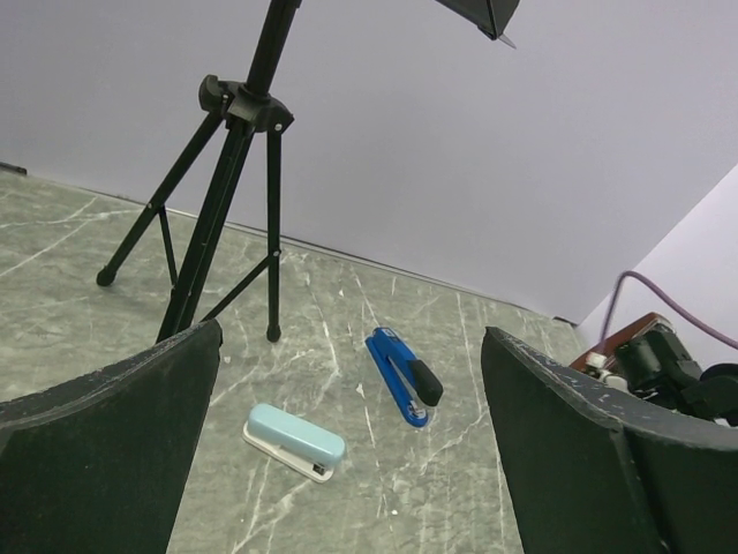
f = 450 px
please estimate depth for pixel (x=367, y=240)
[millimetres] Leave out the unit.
850
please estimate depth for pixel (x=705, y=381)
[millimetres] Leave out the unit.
469
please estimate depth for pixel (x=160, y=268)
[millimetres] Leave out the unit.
609
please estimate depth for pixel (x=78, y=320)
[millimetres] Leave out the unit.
493
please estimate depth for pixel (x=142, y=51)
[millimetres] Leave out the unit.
585
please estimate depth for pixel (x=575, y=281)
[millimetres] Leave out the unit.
991
